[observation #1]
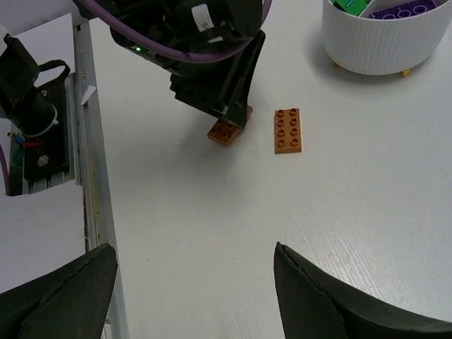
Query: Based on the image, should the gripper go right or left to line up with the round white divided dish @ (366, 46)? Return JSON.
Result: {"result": "right"}
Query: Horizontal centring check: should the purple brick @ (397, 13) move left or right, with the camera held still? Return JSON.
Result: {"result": "left"}
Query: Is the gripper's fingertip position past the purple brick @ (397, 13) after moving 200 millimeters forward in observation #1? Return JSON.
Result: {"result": false}
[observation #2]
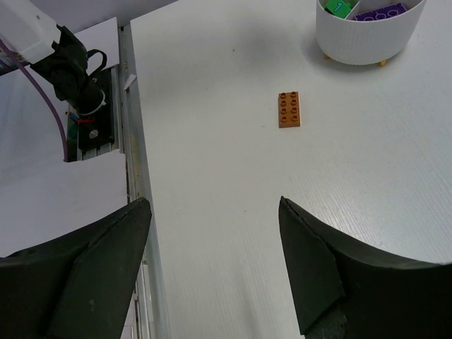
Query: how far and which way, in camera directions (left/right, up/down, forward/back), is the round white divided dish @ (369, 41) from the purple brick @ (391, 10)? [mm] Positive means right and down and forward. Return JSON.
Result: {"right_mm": -26, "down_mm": 39, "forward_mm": 10}
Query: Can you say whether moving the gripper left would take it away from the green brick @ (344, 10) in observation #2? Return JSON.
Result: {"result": true}
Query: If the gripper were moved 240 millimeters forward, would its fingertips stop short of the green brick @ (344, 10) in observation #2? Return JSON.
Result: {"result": true}
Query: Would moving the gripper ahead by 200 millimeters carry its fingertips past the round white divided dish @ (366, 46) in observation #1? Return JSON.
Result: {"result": false}
